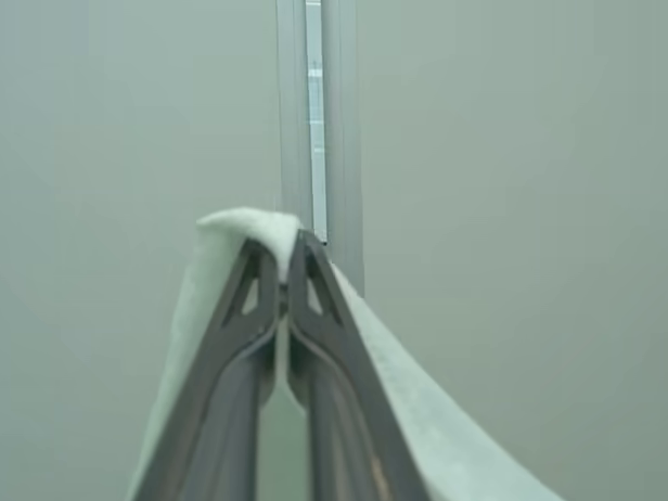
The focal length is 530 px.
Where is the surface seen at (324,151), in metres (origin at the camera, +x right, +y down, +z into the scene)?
(-0.010, -0.106, 0.556)

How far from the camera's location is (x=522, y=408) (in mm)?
605

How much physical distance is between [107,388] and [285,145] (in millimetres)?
302

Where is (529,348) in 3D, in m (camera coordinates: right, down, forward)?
(0.209, 0.105, 0.610)

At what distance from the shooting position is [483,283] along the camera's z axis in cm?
59.7

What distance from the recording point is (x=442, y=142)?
58.8cm

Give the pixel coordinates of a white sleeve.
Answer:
[435,432]

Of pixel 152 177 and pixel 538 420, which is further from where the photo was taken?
pixel 538 420

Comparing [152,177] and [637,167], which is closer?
[152,177]

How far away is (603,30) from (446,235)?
31.3 cm

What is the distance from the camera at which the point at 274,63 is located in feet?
1.78

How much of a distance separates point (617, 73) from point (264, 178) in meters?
0.43

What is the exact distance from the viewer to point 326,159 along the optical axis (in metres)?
0.56

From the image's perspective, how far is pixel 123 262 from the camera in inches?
19.77

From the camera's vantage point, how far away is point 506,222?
60.5cm

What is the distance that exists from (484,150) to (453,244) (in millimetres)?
110

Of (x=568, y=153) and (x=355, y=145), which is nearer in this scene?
(x=355, y=145)

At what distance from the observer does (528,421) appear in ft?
1.99
